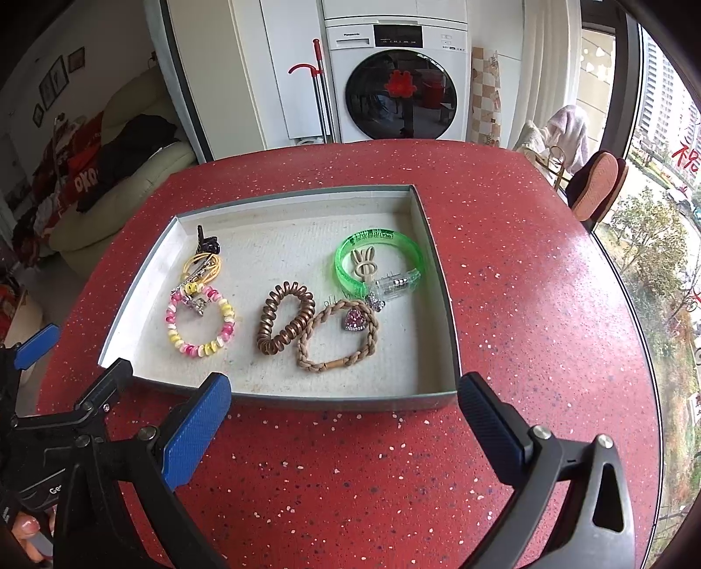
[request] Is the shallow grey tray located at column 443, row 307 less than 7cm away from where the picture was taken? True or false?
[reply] False
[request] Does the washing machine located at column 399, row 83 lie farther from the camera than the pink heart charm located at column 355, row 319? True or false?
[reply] True
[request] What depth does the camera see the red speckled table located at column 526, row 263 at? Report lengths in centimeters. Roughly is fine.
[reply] 22cm
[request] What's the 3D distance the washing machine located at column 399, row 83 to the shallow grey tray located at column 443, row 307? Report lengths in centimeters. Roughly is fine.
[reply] 115cm
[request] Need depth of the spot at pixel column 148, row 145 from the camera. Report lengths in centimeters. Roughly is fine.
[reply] 87cm
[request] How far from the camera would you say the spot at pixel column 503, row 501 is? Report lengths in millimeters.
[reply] 112mm
